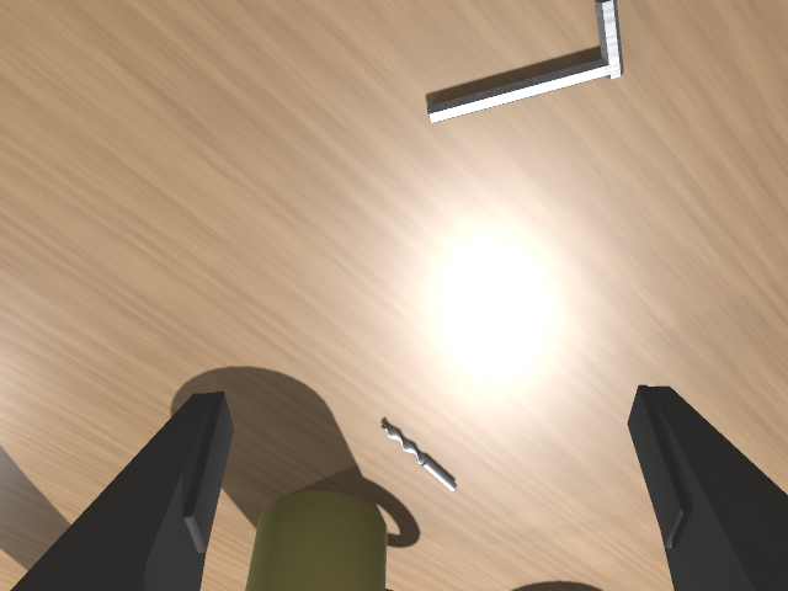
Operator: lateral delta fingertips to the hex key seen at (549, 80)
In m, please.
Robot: 0.036 to the right
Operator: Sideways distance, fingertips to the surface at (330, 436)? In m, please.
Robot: 0.037 to the left
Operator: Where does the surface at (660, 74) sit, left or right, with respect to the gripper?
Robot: right
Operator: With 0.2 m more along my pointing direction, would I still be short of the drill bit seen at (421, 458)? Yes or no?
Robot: No
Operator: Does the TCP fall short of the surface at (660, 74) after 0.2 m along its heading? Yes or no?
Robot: No
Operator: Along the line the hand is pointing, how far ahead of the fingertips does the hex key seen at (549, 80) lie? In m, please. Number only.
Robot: 0.089
